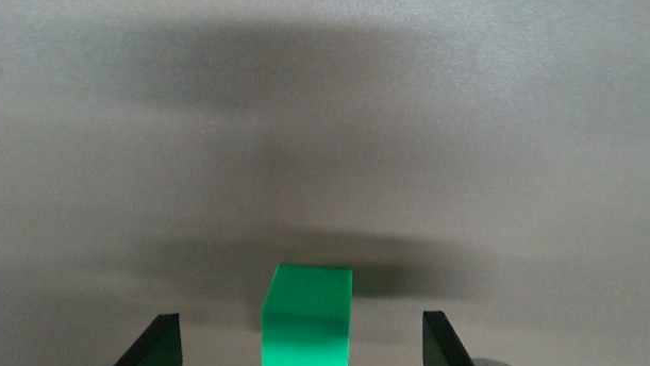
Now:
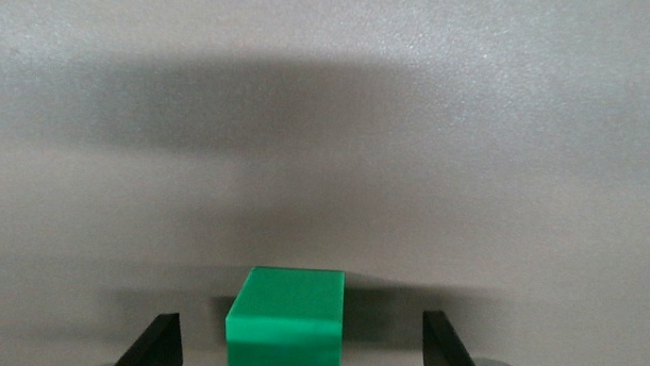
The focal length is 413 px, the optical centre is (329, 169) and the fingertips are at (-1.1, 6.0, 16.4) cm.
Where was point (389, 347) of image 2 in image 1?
[391, 298]
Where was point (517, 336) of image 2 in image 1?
[512, 294]
